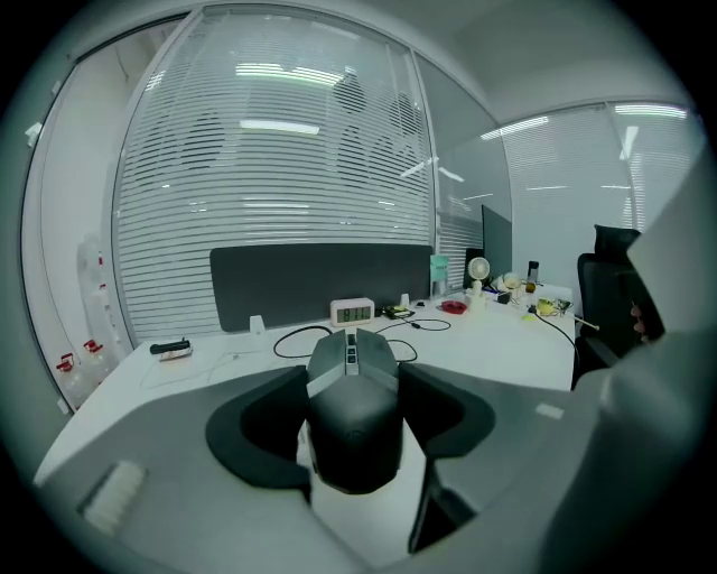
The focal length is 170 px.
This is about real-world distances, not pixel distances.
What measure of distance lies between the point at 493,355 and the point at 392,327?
285 millimetres

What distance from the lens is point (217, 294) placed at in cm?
38.0

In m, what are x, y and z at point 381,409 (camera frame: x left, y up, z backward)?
(-0.013, -0.063, -0.073)

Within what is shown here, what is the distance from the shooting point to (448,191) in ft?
2.508

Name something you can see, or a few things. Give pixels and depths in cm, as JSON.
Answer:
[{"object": "dark mouse", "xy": [353, 406], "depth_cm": 7.2}]

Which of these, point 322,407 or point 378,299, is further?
point 378,299

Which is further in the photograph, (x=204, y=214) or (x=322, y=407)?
(x=204, y=214)

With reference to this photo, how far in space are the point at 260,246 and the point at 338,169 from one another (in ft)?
1.258

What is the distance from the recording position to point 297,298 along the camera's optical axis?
481 millimetres

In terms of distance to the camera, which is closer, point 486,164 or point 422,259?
point 422,259

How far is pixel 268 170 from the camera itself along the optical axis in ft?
1.418

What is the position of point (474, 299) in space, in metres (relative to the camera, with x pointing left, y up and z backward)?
(-0.471, -0.062, -0.589)

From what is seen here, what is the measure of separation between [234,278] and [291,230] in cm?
22.2

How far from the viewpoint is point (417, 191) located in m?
0.704

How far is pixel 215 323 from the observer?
0.420 meters

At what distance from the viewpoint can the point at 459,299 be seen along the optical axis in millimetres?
735

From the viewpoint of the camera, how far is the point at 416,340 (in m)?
0.427

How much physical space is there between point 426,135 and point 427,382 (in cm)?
105.8
